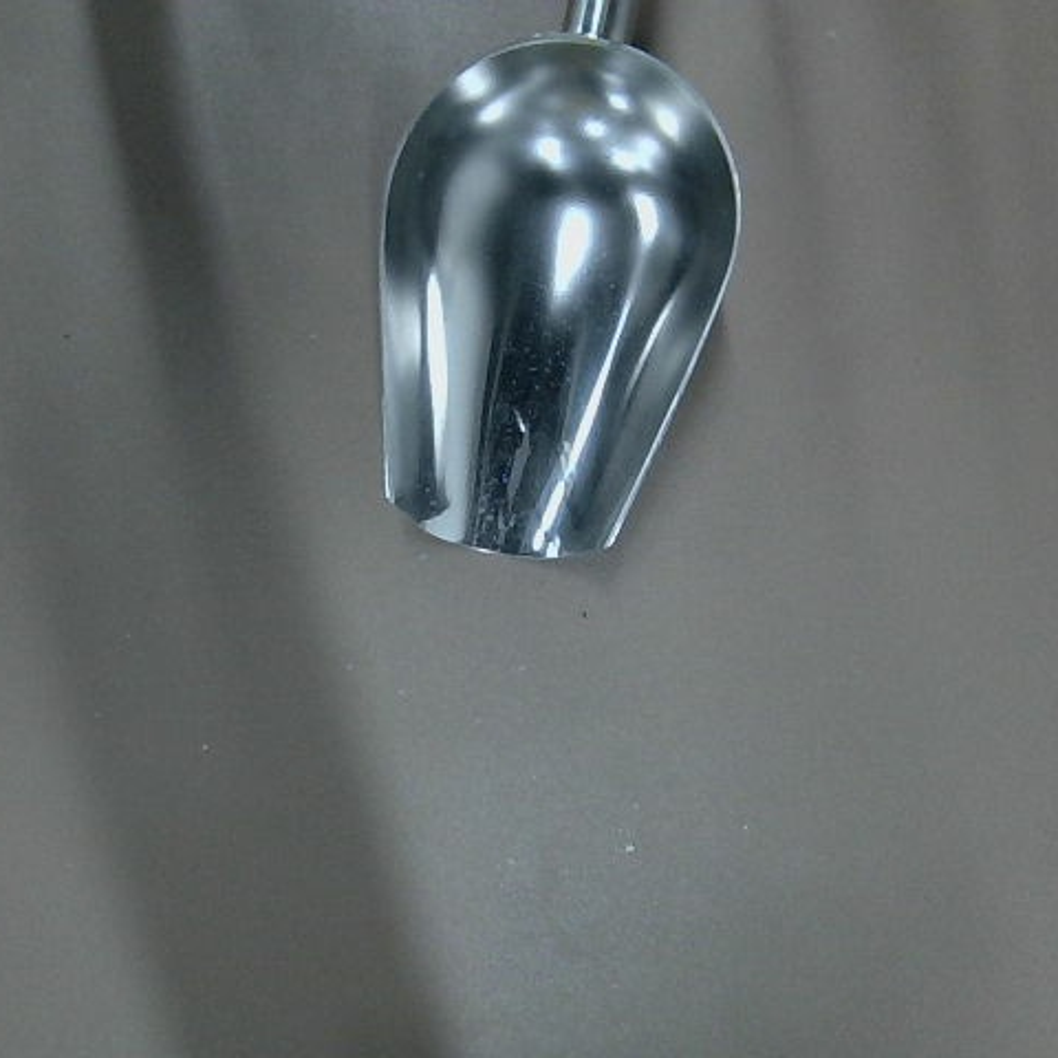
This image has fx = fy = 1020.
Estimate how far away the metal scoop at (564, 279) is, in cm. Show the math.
Physical size ≈ 10.0 cm
Edge pixels: (382, 279), (728, 279)
Size in pixels = 728 - 382 = 346 px
Distance = focal length × physical size / size in pixels = 1020 × 10.0 / 346 = 29.5 cm
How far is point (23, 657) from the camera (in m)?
0.329
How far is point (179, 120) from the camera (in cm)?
31.2
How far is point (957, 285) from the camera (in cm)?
31.5
